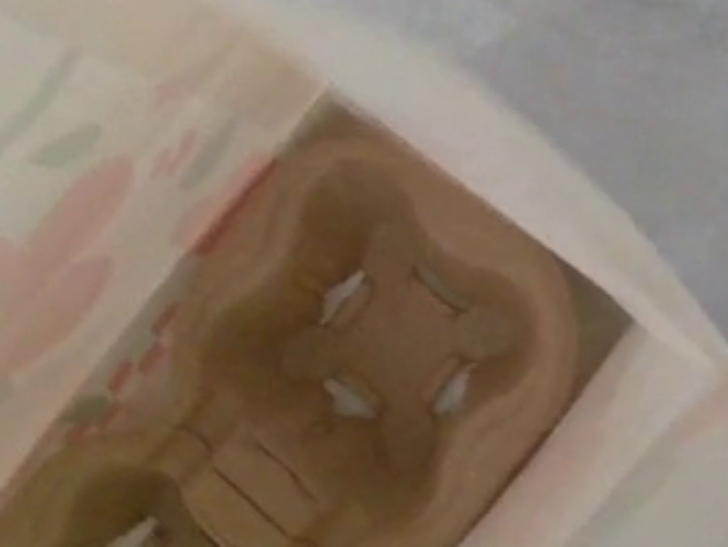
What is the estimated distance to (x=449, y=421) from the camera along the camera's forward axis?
0.293 m

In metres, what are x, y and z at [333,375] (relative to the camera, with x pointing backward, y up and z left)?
(-0.304, -0.028, 0.008)

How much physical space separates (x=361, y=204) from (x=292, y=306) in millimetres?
34

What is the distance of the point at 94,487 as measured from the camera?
28.4 centimetres

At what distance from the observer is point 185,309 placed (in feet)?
0.959

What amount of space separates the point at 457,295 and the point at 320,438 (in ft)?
0.177

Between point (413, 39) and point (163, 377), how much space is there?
0.134 meters

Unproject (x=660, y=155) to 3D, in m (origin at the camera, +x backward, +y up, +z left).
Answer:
(-0.333, 0.037, -0.094)

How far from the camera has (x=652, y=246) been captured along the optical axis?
333 millimetres

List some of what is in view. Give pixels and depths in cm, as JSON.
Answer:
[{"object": "carrier", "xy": [270, 427], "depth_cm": 29.6}]

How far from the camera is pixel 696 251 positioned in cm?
33.1

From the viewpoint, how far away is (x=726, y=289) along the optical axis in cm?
32.9

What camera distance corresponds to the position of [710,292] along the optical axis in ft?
1.082

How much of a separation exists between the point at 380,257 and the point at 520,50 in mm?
91

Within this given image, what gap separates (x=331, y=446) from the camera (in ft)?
0.977
